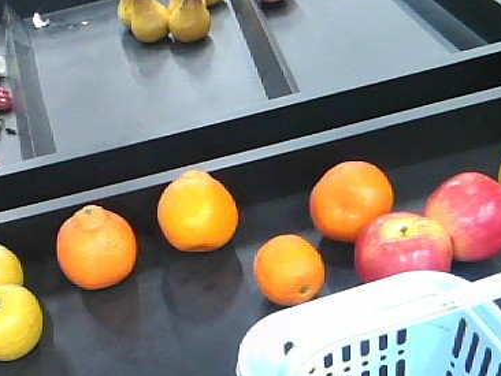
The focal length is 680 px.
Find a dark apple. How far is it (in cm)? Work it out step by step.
Position in the image: (401, 241)
Opposite edges: (354, 250), (449, 238)
Size in pixels = sqrt((449 - 354)^2 + (250 - 238)^2) = 96 px
Actual size ≈ 9.0 cm
Distance = focal length * actual size / size in pixels = 680 * 9.0 / 96 = 63.8 cm
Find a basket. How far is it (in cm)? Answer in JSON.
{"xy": [334, 369], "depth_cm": 56.9}
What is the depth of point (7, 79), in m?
1.21
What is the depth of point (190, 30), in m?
1.19
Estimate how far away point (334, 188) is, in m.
0.74
